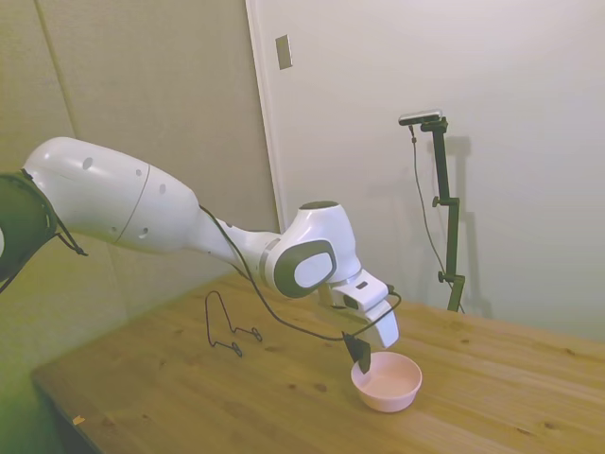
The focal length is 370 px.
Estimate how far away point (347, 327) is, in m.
0.681
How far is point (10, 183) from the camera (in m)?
0.343
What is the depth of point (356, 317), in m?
0.647
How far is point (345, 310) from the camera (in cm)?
66.8
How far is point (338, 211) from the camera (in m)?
0.607
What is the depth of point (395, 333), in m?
0.615
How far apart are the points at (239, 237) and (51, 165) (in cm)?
30.4
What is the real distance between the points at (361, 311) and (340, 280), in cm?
6.1
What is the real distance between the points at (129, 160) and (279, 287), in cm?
26.9
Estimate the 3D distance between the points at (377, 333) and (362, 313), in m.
0.040
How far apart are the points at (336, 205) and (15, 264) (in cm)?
42.1
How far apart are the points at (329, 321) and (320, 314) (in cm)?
2.5
